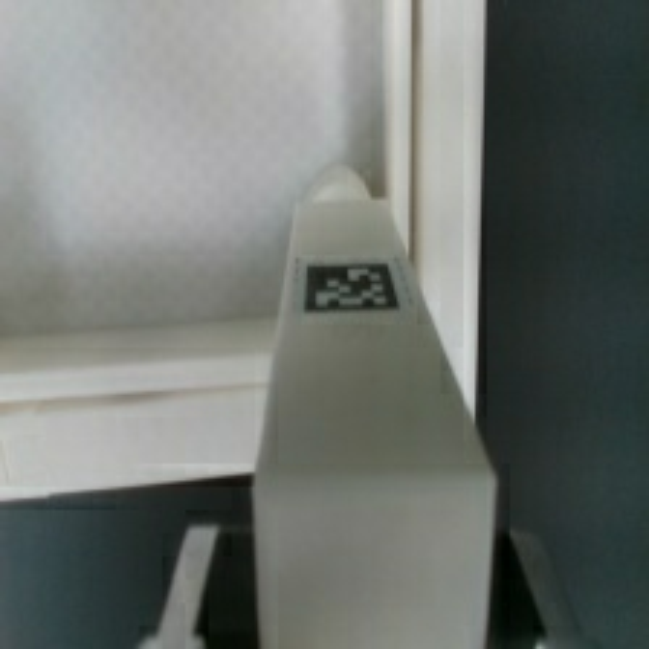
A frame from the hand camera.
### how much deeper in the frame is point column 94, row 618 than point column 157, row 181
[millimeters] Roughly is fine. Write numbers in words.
Forty-two millimetres.

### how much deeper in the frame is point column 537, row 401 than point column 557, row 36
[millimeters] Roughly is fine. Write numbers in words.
Twenty-eight millimetres.

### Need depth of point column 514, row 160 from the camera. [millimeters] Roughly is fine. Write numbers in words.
One hundred ninety-two millimetres.

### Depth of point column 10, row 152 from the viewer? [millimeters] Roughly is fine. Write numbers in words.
One hundred eighty-eight millimetres.

